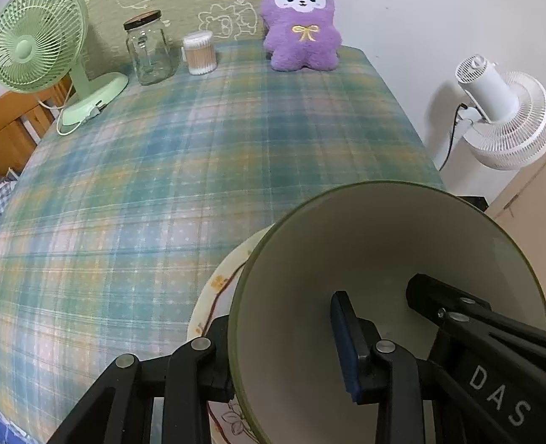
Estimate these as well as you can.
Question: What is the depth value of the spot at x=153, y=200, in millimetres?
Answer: 259 mm.

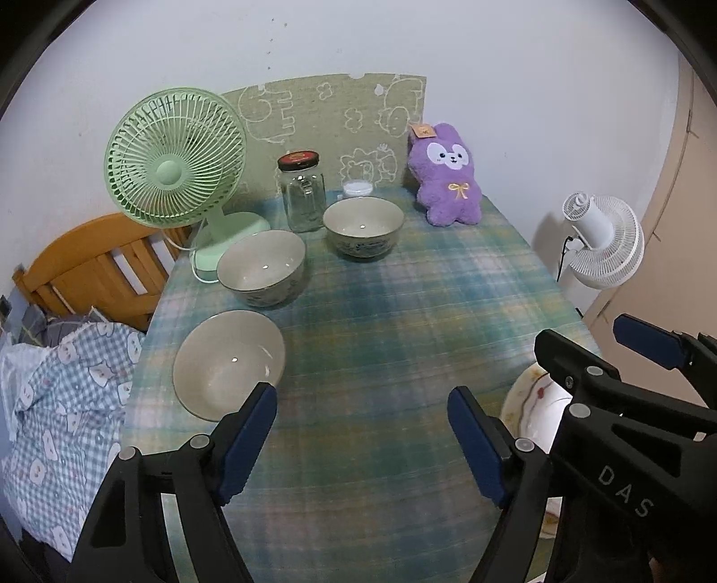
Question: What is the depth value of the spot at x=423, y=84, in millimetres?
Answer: 399 mm.

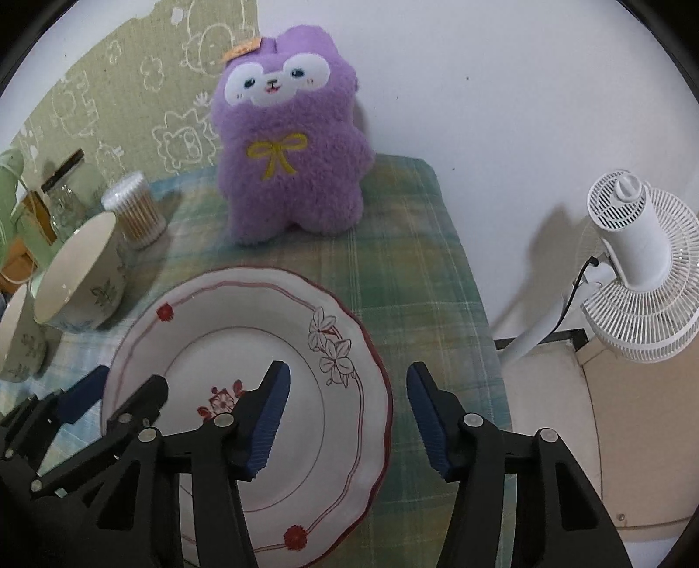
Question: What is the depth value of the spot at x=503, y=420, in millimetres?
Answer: 128 mm.

